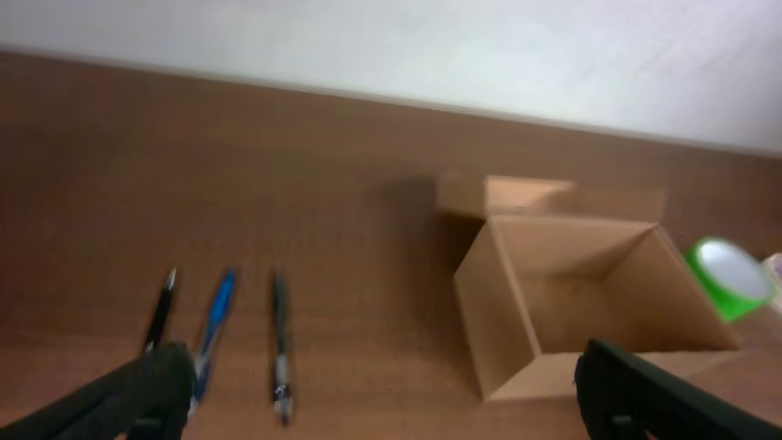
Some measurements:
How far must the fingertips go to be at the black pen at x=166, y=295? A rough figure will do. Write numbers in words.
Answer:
Three hundred twenty-five millimetres.
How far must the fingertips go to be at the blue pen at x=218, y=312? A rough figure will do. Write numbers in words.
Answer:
Two hundred ninety-eight millimetres.
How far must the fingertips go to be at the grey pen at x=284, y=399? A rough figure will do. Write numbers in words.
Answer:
Two hundred fifty-nine millimetres.
